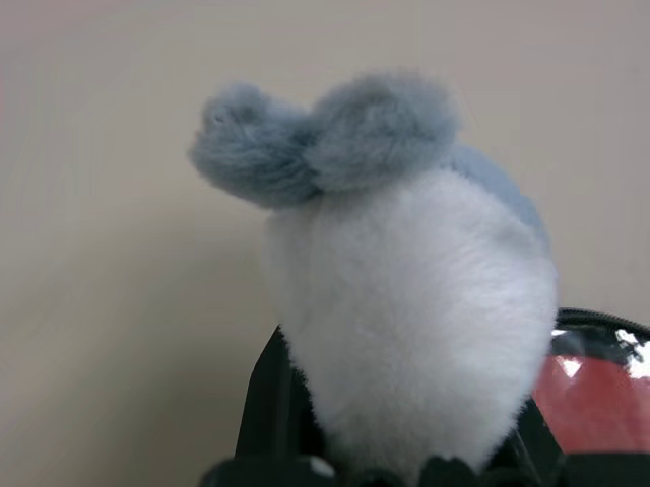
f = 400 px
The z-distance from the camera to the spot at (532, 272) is 7.1 cm.
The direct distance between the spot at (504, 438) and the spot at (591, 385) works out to 12.1 cm.
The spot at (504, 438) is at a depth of 6.2 cm.
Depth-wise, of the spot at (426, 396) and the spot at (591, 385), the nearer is the spot at (426, 396).
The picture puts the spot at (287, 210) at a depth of 7.1 cm.
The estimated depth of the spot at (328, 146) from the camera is 6.3 cm.
